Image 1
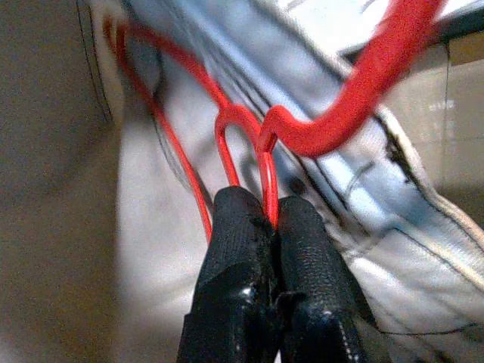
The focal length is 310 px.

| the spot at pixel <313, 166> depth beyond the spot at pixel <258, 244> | 0.02 m. |
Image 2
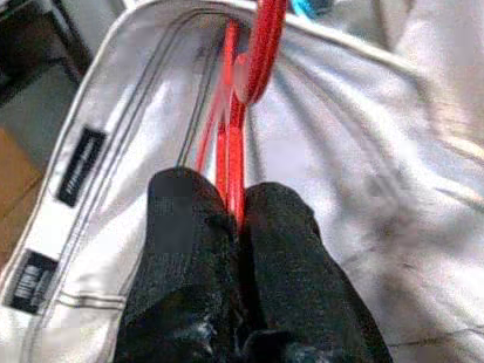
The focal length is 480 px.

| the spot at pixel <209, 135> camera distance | 0.15 m. |
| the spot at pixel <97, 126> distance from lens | 0.15 m. |
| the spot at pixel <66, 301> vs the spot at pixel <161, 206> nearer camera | The spot at pixel <161, 206>. |
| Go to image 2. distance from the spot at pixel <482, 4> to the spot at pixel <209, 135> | 0.34 m. |
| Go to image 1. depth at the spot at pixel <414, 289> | 0.08 m. |
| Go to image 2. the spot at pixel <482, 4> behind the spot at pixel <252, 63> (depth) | 0.32 m. |
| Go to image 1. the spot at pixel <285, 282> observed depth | 0.07 m. |
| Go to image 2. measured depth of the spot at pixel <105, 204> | 0.16 m. |
